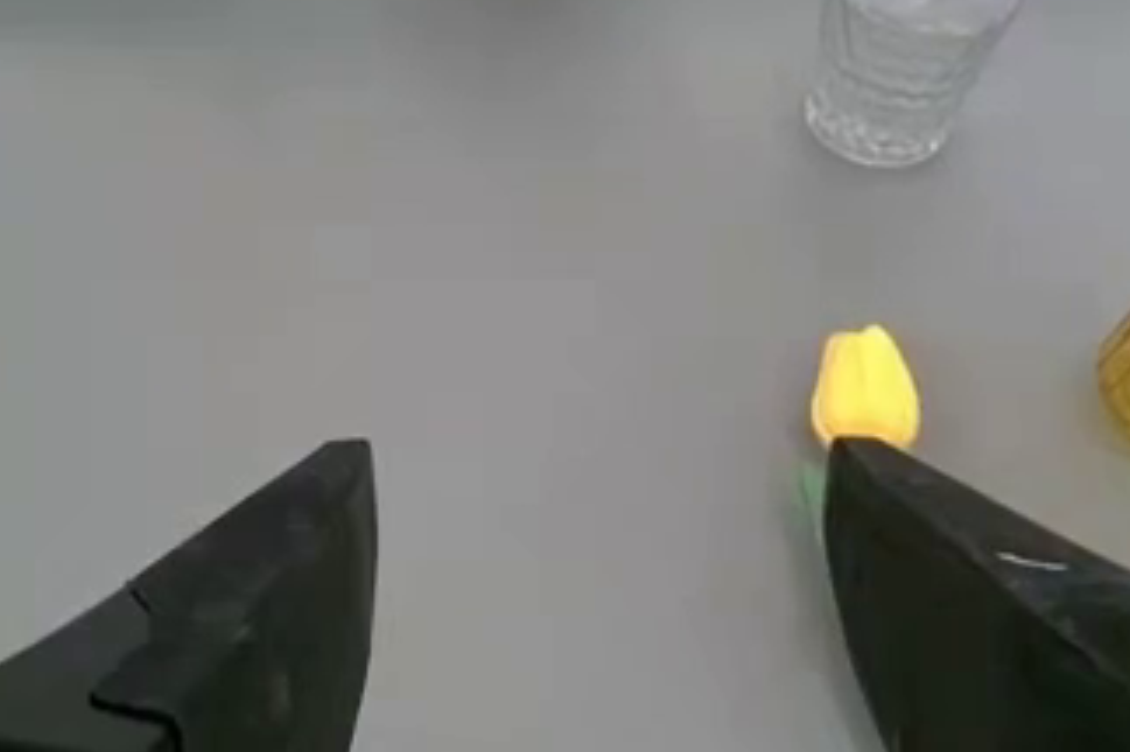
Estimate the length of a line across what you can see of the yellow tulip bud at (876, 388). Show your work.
Actual size ≈ 3.3 cm
Opposite edges: (816, 388), (914, 388)
Apparent size = 914 − 816 = 98 px
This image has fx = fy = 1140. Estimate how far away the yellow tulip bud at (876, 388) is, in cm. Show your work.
Depth = focal length × actual size ÷ apparent size = 1140 × 3.3 ÷ 98 = 38.4 cm
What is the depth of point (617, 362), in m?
0.409
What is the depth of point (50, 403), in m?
0.395
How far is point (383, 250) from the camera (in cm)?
44.4
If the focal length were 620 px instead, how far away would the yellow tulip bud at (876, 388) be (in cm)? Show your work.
Depth = focal length × actual size ÷ apparent size = 620 × 3.3 ÷ 98 = 20.9 cm
